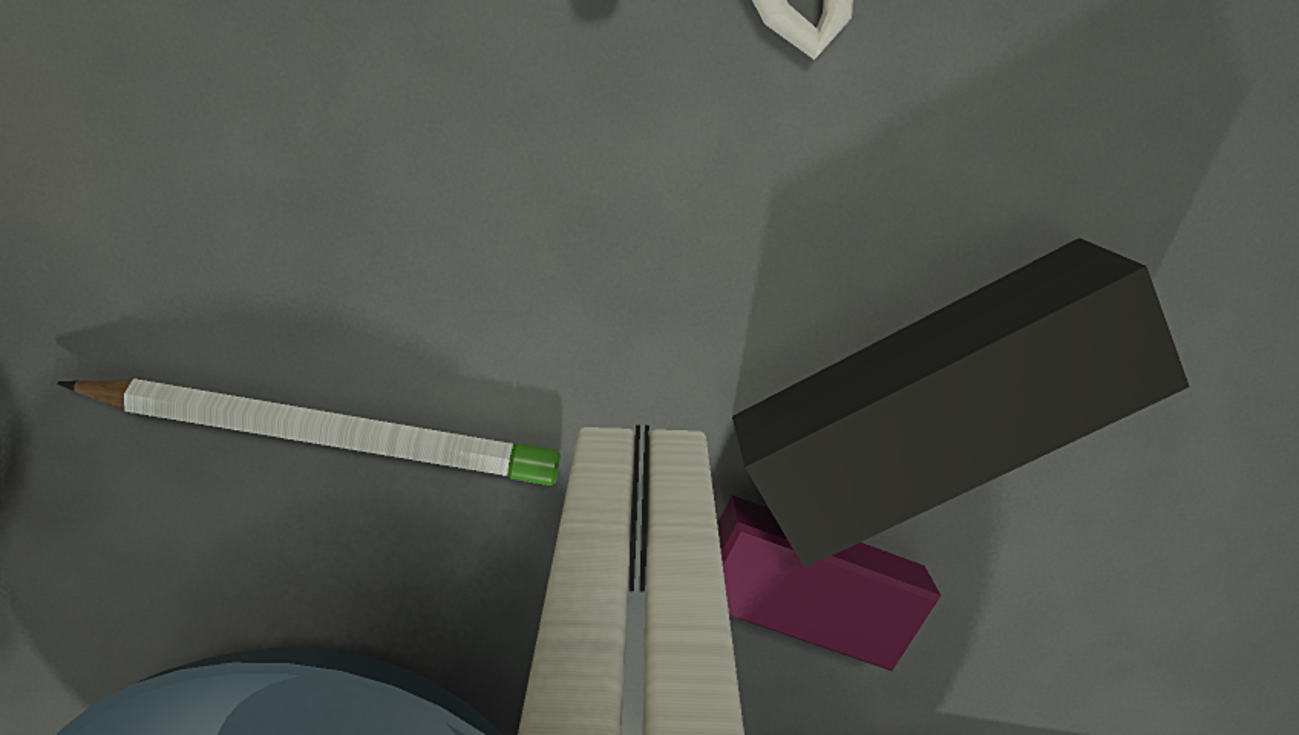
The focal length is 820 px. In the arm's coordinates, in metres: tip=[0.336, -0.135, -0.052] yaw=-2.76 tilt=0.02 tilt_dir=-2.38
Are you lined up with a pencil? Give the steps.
Pencil: pixel (325, 427)
Going straight down, the gripper lands at: (641, 361)
Offset right in the picture ≈ -0.072 m
Offset up in the picture ≈ -0.016 m
Picture right, in the arm's axes = (cos(yaw), sin(yaw)) = (cos(-2.76), sin(-2.76)) = (-0.928, -0.372)
Picture up, in the arm's axes = (-sin(yaw), cos(yaw)) = (0.372, -0.928)
Move = offset right · picture right + offset up · picture up = -0.072 · (-0.928, -0.372) + (-0.016) · (0.372, -0.928) = (0.061, 0.042) m
Goal = tip + move = (0.336, -0.135) + (0.061, 0.042) = (0.397, -0.093) m
Length of the move = √(0.061² + 0.042²) = 0.074 m
Lined up (within 0.02 m)? 0.074 ≥ 0.02, so no
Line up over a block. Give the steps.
Block: pixel (961, 398)
Going straight down, the gripper lands at: (641, 361)
Offset right in the picture ≈ 0.065 m
Offset up in the picture ≈ 0.004 m
Picture right, in the arm's axes = (cos(yaw), sin(yaw)) = (cos(-2.76), sin(-2.76)) = (-0.928, -0.372)
Picture up, in the arm's axes = (-sin(yaw), cos(yaw)) = (0.372, -0.928)
Move = offset right · picture right + offset up · picture up = 0.065 · (-0.928, -0.372) + 0.004 · (0.372, -0.928) = (-0.059, -0.028) m
Goal = tip + move = (0.336, -0.135) + (-0.059, -0.028) = (0.277, -0.163) m
Length of the move = √((-0.059)² + (-0.028)²) = 0.065 m
Lined up before the move (within 0.02 m)? 0.065 ≥ 0.02, so no
